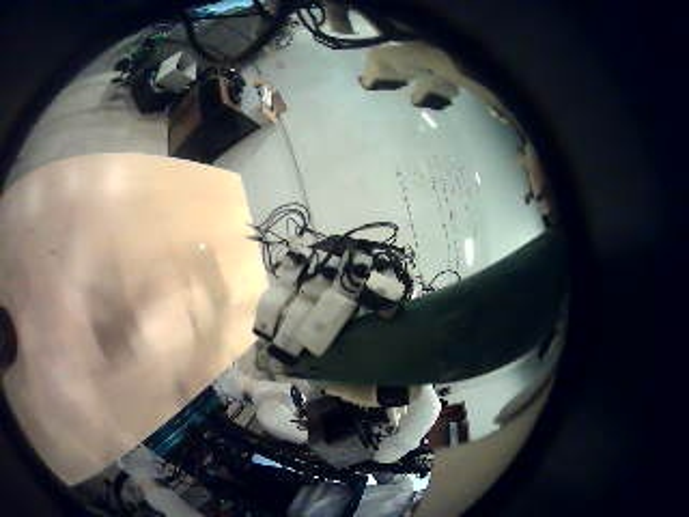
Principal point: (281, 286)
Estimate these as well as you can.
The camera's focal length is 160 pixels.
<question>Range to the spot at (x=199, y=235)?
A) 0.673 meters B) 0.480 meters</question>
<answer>B) 0.480 meters</answer>
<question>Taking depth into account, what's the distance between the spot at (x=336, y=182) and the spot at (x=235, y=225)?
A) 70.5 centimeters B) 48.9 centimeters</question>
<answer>A) 70.5 centimeters</answer>
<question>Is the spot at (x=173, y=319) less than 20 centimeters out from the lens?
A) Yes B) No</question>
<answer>B) No</answer>
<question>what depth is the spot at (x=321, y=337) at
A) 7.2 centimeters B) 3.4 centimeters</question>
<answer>A) 7.2 centimeters</answer>
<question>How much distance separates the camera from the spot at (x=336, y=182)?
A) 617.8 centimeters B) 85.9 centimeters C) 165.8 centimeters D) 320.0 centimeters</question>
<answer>B) 85.9 centimeters</answer>
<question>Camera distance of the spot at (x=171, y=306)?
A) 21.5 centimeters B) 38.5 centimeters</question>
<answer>B) 38.5 centimeters</answer>
